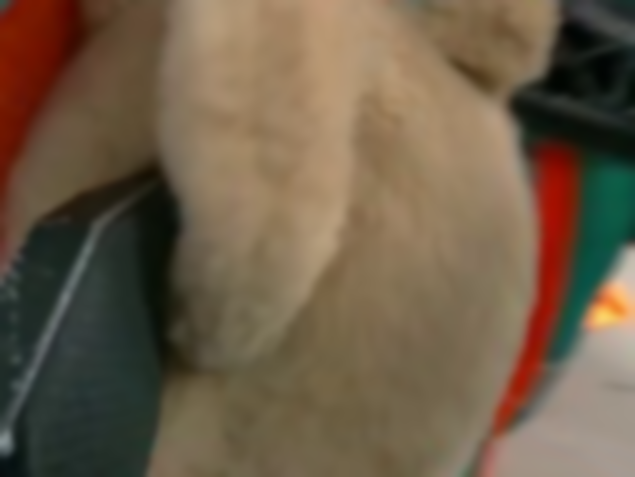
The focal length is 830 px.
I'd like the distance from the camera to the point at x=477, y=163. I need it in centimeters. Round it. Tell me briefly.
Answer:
Roughly 9 centimeters from the viewpoint.
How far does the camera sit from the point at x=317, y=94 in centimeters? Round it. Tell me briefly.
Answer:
About 8 centimeters.
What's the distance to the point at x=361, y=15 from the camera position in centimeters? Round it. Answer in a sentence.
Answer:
That's 8 centimeters.
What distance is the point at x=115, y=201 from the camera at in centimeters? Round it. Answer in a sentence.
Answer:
I'd estimate 8 centimeters.
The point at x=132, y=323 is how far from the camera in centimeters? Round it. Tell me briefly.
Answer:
Maybe 8 centimeters.
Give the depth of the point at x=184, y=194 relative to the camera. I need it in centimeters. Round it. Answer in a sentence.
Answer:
I'd say 8 centimeters.
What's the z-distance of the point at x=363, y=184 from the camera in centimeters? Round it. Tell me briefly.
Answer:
9 centimeters or so.
